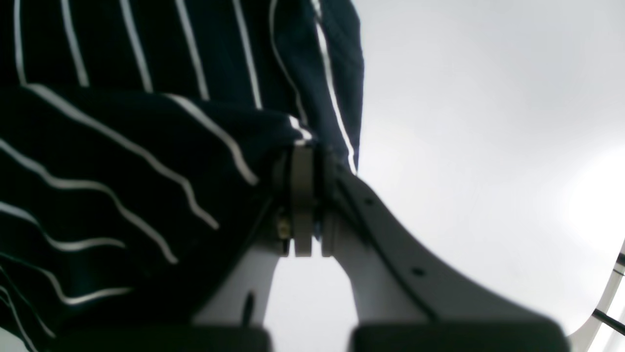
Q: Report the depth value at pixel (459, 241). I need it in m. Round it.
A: 0.22
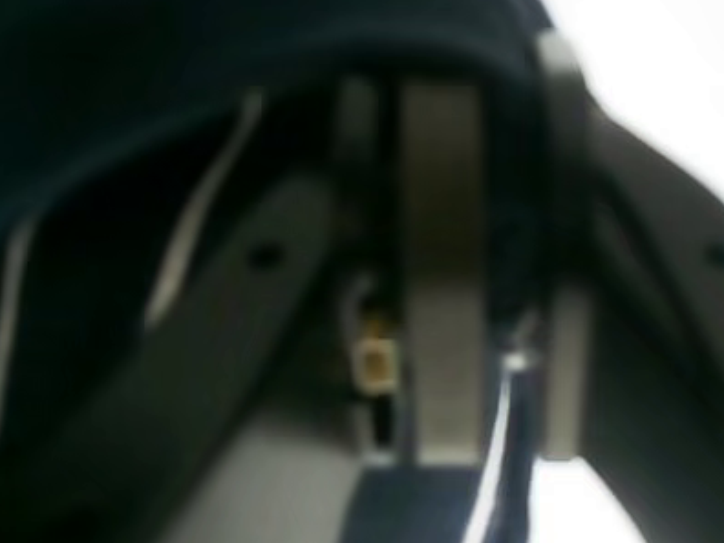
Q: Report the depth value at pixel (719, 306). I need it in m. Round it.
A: 0.07
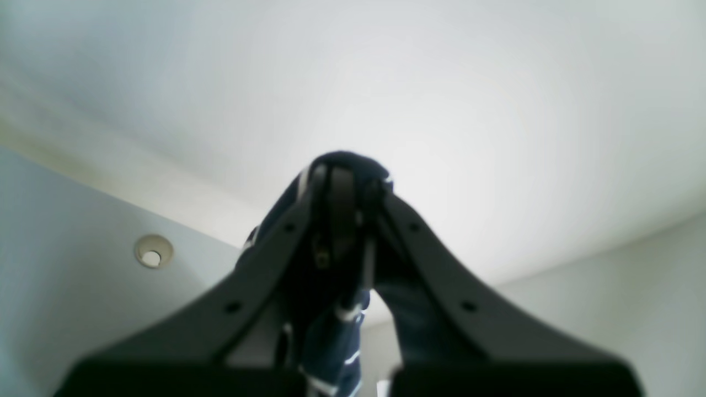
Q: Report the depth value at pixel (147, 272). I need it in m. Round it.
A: 0.57
